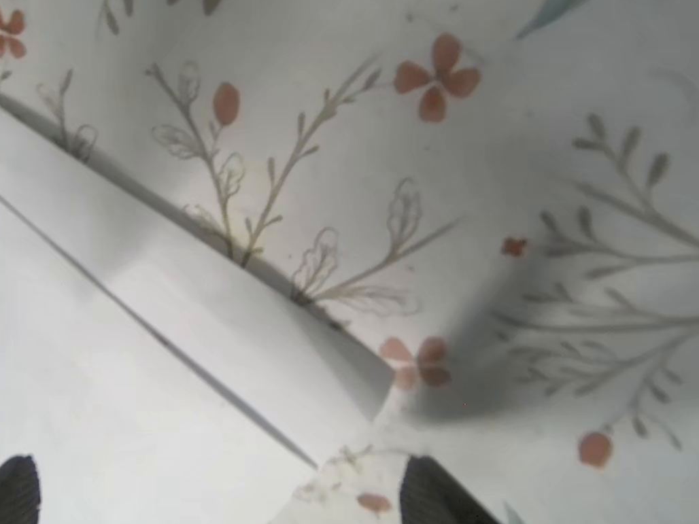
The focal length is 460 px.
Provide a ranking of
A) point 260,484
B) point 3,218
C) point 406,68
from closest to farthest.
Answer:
point 406,68, point 3,218, point 260,484

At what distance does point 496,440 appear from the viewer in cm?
11.3

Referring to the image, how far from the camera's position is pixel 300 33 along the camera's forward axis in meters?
0.08

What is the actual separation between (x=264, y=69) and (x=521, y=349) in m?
0.07

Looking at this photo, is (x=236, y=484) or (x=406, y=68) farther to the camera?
(x=236, y=484)

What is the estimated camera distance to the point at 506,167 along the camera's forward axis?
0.09 m

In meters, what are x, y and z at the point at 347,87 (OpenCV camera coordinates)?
(-0.001, -0.030, 0.084)

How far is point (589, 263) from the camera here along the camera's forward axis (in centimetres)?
9.4

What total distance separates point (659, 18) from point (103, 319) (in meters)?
0.13

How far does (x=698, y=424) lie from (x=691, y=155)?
4.7 centimetres

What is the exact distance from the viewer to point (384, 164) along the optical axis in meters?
0.09

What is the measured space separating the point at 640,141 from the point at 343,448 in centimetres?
8.4

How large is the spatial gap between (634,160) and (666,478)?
0.06 metres

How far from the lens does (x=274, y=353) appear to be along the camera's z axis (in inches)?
4.38

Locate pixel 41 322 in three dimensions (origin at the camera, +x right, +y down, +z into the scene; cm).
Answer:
(-9.1, 1.8, 12.0)

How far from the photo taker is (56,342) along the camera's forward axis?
0.12 m

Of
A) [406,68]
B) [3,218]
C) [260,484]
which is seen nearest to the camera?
[406,68]

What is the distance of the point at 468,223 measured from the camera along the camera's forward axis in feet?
0.30

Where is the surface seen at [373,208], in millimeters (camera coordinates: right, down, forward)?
(4, -10, 93)

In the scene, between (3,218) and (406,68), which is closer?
(406,68)

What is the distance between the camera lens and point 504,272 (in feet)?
0.32

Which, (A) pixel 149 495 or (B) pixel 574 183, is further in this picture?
(A) pixel 149 495

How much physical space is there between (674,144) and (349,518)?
0.344 feet
